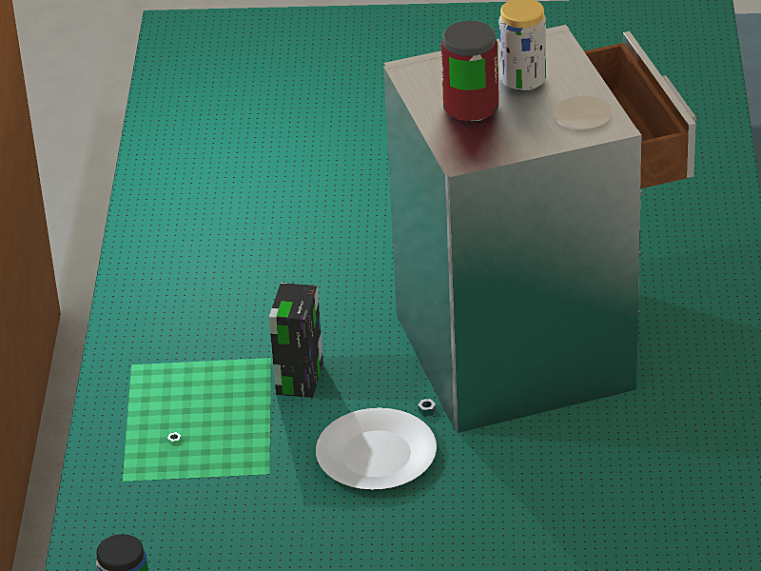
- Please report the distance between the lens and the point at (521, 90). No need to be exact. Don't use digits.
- four hundred sixteen centimetres
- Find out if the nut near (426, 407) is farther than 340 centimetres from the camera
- yes
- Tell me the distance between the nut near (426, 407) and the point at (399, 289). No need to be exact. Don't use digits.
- twenty-five centimetres
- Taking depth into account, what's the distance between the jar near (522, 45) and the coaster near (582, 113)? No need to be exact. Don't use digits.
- fourteen centimetres
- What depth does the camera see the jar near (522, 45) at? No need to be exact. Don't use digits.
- four hundred ten centimetres
